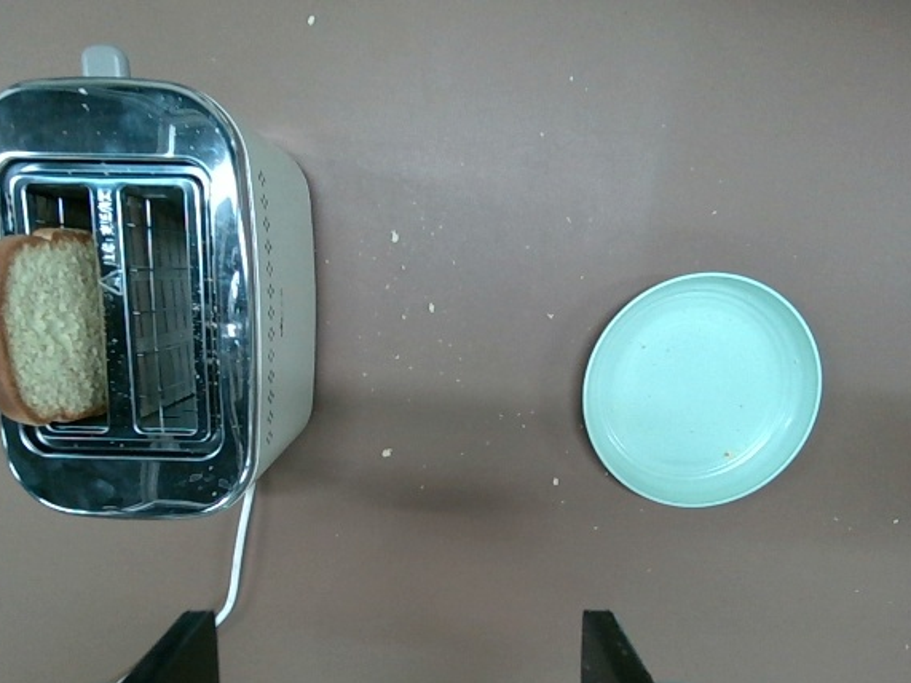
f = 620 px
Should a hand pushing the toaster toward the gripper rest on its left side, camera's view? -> yes
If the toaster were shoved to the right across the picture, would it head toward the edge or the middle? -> the middle
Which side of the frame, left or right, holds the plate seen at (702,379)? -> right
